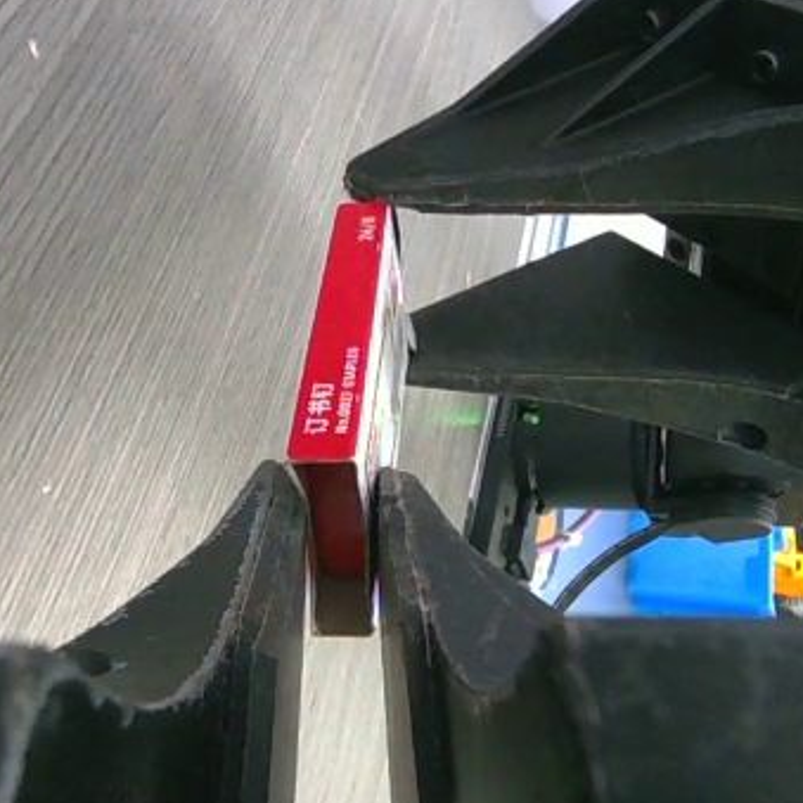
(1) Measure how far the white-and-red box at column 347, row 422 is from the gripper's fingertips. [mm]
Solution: roughly 21 mm
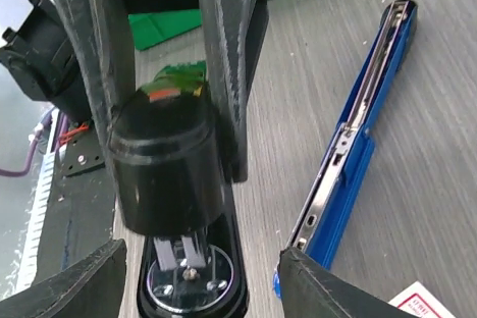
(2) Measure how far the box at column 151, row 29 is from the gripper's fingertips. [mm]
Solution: roughly 444 mm
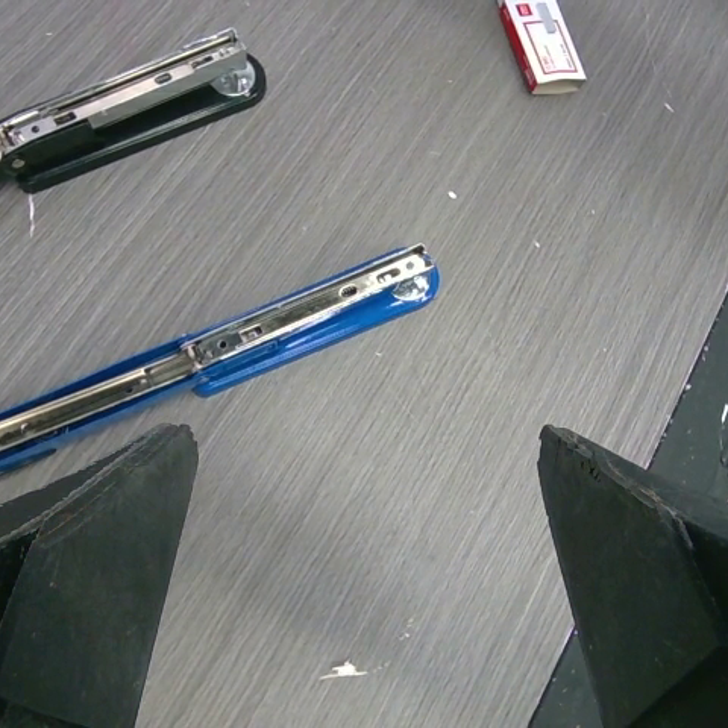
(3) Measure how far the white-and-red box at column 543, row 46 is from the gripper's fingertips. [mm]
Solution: roughly 356 mm
